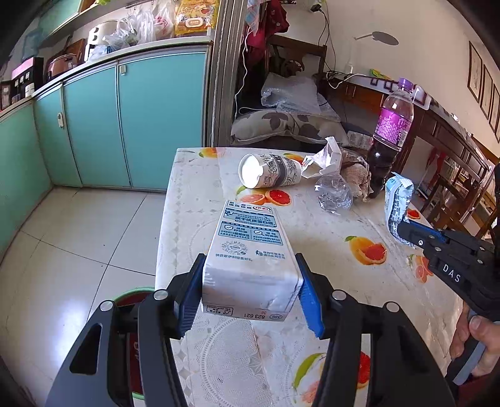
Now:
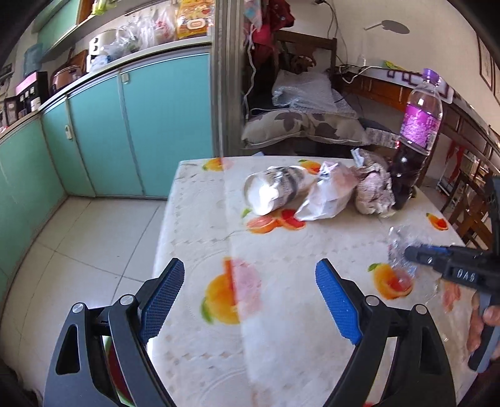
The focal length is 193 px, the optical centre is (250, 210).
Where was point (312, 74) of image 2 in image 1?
[300, 78]
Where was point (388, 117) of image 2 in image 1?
[370, 122]
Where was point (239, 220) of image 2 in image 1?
[234, 196]
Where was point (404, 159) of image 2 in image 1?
[377, 154]
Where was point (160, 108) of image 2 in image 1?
[154, 101]
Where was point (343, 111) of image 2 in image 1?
[327, 114]
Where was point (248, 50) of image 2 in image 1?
[242, 52]
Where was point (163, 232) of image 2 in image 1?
[166, 204]
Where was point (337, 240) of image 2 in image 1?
[318, 216]
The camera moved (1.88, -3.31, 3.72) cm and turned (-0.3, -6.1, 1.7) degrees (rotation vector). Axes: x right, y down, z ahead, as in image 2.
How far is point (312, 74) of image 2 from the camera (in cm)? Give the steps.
Match in image 1: (300, 78)
Lens distortion: too large to triangulate
Estimated depth ~ 74.2 cm
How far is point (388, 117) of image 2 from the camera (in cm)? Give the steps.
Match in image 1: (370, 122)
Lens distortion: too large to triangulate
Estimated depth ~ 97.1 cm
